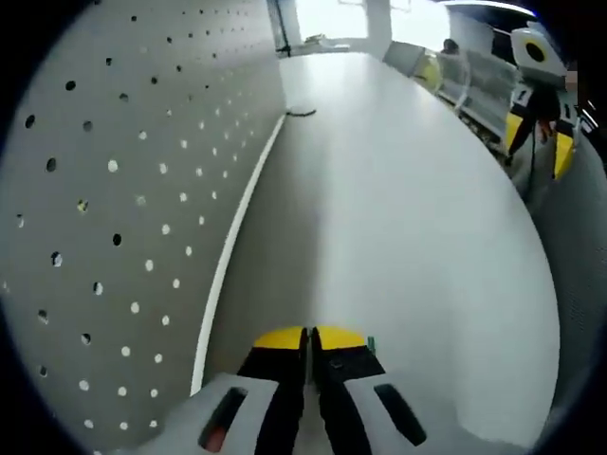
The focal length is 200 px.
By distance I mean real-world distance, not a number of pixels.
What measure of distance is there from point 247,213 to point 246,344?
0.127 meters

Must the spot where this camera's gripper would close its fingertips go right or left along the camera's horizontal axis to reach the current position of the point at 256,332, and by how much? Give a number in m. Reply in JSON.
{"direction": "left", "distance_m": 0.034}

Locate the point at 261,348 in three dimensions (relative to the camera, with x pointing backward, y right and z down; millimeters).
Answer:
(-76, -20, 51)

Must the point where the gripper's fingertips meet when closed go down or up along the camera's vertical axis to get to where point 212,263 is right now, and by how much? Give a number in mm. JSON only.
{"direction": "up", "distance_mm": 24}

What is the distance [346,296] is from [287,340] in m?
0.068

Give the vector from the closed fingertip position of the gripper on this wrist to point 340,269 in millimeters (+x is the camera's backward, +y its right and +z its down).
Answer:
(-29, 28, -21)

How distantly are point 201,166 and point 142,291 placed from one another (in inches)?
3.77

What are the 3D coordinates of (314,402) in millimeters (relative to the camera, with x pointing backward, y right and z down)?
(-99, 5, 114)

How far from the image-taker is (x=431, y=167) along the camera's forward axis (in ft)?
0.684

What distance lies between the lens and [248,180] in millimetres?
212

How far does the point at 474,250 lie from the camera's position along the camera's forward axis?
0.140 m

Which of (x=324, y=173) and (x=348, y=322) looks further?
(x=324, y=173)

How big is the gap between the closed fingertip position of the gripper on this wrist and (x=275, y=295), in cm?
3.2

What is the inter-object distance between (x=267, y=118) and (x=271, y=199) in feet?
0.450

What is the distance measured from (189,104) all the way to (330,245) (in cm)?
15.6

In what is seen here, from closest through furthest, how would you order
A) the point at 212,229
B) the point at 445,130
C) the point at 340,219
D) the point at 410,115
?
the point at 212,229 → the point at 340,219 → the point at 445,130 → the point at 410,115

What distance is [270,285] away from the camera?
153 mm

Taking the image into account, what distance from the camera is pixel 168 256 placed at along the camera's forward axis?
10.1 centimetres

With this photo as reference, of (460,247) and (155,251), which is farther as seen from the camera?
(460,247)

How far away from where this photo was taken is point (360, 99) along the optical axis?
1.182 feet

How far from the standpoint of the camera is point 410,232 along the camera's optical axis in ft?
0.534

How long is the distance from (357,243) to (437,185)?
0.416ft

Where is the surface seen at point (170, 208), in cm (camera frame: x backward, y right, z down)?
(-10.2, -8.3, -1.4)

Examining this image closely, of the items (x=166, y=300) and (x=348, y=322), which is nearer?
(x=166, y=300)

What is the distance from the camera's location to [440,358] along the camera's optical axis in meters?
0.100

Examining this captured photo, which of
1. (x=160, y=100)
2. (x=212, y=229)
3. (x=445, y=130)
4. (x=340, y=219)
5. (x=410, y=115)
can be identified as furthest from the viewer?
(x=410, y=115)

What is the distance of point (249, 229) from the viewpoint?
18.9cm
